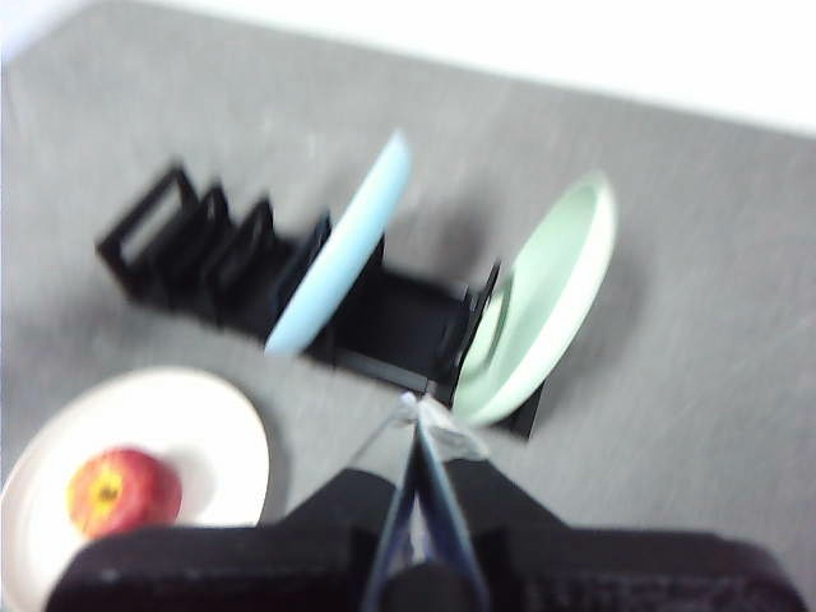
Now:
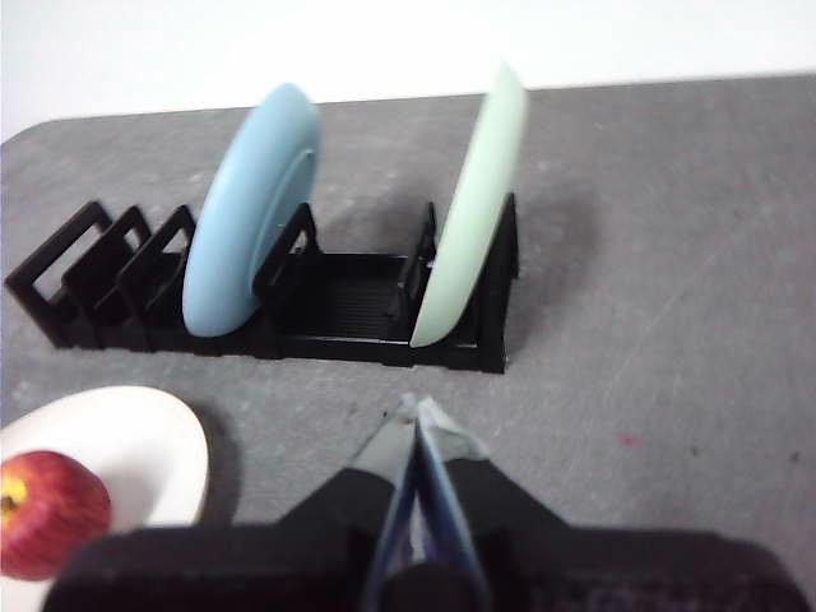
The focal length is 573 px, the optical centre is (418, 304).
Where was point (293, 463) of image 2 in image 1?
hidden
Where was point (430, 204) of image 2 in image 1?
[497, 261]
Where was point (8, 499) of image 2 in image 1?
[106, 490]
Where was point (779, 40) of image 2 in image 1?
out of view
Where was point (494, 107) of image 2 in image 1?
[585, 265]
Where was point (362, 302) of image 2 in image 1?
[414, 327]
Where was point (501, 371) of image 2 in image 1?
[527, 435]
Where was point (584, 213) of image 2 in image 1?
[637, 274]
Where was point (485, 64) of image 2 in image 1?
[579, 58]
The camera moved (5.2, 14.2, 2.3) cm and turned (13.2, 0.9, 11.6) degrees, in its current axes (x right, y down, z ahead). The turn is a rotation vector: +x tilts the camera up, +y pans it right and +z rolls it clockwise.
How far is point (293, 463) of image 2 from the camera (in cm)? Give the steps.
In image 1: hidden, so can't triangulate
Depth ~ 38.6 cm
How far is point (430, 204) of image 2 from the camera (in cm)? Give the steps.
In image 1: (497, 261)
Lens distortion: small
With the camera's turn undone = (497, 261) rotated by (-13.2, -0.9, -11.6) degrees = (491, 379)
Shift in y = 379 - 204 = 175 px
Pixels from centre = 379 - 304 = 75 px
Depth = (focal length * move down - pixels from centre * move ahead) / shift = (573 * 14.2 - 75 * 2.3) / 175 = (8136.6 - 172.5) / 175 = 7964.1 / 175 = 45.5 cm
